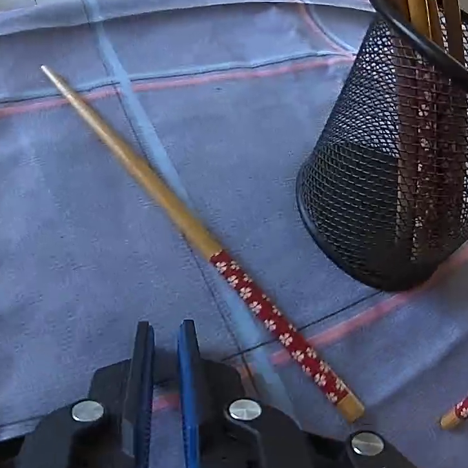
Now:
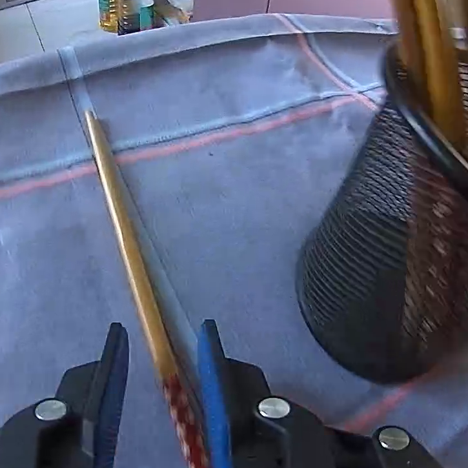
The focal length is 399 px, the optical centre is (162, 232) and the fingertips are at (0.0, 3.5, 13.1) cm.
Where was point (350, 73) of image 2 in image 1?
[345, 39]
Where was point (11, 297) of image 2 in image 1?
[30, 193]
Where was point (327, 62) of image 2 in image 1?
[324, 28]
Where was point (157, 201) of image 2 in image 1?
[171, 122]
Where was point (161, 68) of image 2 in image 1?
[173, 20]
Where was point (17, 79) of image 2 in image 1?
[42, 18]
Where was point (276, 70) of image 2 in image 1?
[279, 30]
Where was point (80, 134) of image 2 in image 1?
[99, 65]
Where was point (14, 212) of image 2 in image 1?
[36, 124]
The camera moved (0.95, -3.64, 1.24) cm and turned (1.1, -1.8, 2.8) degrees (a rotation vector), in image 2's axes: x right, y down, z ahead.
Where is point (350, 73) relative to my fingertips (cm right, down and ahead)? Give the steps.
Match in image 1: (345, 39)
Lens distortion: too large to triangulate
Depth by eye ≈ 23.6 cm
Right of the camera ≈ 12.9 cm
Down from the camera ≈ -10.9 cm
From the fingertips = (right, down, depth) - fingertips = (12.9, -10.9, 23.6) - (0.0, 3.5, 13.1) = (12.9, -14.4, 10.5) cm
Between the fingers? no
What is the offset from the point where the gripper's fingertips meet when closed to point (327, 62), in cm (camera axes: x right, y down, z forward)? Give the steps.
Match in image 1: (324, 28)
Lens distortion: too large to triangulate
Depth by eye ≈ 24.0 cm
Right of the camera ≈ 11.4 cm
Down from the camera ≈ -11.8 cm
From the fingertips = (right, down, depth) - fingertips = (11.4, -11.8, 24.0) - (0.0, 3.5, 13.1) = (11.4, -15.3, 10.9) cm
Between the fingers? no
